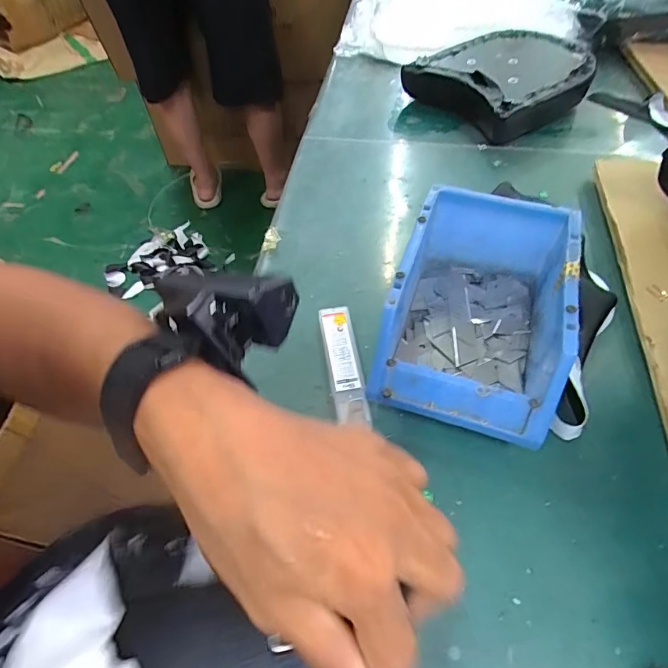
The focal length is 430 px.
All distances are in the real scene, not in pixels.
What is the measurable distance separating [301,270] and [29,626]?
0.993ft

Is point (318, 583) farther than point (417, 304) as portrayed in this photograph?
No

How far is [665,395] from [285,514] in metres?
0.300

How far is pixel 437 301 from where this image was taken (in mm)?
371

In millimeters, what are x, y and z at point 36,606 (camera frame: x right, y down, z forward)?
(-139, 128, 202)

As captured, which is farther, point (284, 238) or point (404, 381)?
point (284, 238)

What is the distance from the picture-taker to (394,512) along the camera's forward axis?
0.160m

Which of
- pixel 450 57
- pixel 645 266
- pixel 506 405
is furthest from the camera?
pixel 450 57

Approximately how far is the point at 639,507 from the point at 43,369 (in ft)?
1.145

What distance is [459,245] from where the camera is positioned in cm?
38.2

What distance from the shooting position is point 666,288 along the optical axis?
362mm

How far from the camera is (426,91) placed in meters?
0.552

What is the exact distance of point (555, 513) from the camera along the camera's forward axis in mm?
272

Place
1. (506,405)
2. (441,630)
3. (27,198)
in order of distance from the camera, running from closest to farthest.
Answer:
(441,630), (506,405), (27,198)

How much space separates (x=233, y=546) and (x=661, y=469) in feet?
0.937

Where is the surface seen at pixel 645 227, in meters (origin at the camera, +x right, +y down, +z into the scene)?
(0.293, -0.100, 0.405)

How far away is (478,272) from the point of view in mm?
389

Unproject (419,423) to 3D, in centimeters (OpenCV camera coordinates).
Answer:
(6.1, 6.4, 30.7)

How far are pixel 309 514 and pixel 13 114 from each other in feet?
8.740

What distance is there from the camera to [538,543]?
26.2 centimetres

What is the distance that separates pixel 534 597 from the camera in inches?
9.68

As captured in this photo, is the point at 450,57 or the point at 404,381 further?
the point at 450,57

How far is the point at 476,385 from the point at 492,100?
390mm
